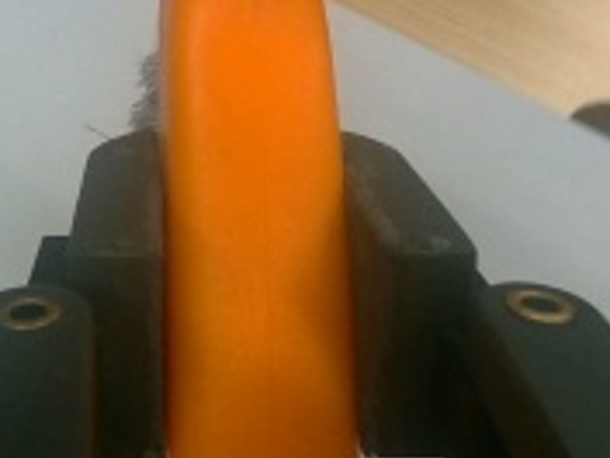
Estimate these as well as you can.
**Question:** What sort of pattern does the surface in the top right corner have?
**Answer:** It has a light brown, wood-like grain.

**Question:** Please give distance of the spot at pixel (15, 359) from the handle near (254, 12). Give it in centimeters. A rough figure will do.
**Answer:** 4

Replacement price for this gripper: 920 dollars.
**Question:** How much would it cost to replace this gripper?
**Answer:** Replacing it would cost 920 dollars.

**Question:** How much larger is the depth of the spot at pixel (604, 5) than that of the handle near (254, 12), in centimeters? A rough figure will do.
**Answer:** 26

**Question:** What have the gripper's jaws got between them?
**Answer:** A long, smooth orange object

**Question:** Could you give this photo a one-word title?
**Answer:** Gripped

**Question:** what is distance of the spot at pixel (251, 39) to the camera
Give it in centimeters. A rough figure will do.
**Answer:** 8

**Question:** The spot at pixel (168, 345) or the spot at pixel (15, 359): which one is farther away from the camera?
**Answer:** spot at pixel (168, 345)

